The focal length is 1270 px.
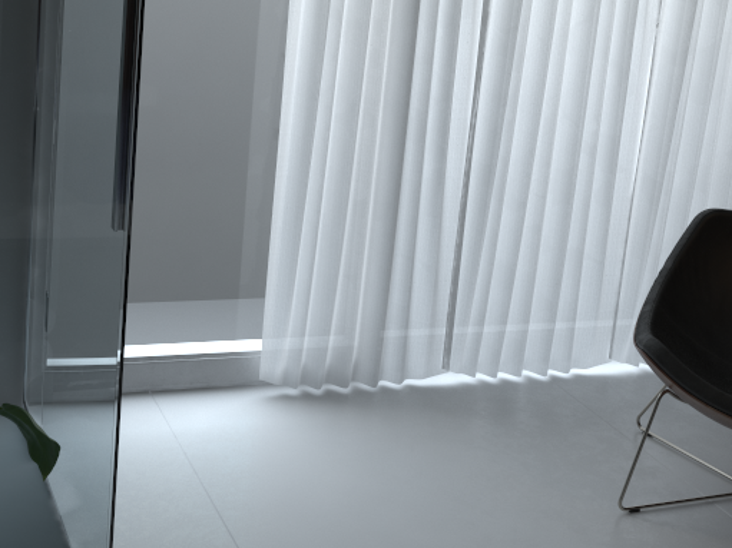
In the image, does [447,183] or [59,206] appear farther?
[447,183]

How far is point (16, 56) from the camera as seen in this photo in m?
2.13

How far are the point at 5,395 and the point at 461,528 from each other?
1275mm

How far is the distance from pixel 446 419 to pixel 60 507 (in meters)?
1.56

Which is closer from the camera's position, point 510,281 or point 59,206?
point 59,206

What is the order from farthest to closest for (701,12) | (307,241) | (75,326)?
(701,12), (307,241), (75,326)

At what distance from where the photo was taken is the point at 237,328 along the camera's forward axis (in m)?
3.85

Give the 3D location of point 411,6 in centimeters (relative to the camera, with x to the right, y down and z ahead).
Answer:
(13, -76, 357)

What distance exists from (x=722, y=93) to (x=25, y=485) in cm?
266

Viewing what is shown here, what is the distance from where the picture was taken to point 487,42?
12.4ft

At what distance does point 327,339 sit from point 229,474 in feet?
2.11

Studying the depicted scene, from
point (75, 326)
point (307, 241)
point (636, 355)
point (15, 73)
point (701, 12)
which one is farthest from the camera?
point (636, 355)

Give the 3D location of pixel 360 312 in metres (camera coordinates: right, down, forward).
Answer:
(-0.02, 0.12, 3.88)

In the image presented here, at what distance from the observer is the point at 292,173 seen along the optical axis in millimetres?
3632

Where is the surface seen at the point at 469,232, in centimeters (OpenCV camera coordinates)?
(32, -13, 391)

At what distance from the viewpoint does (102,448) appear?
2.42m

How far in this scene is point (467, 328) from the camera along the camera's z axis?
400 centimetres

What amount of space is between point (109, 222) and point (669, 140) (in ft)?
7.48

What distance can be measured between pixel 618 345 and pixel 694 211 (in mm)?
514

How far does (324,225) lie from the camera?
374 centimetres

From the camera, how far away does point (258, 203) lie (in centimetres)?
375

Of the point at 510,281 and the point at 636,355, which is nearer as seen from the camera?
the point at 510,281

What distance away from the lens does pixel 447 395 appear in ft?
12.9
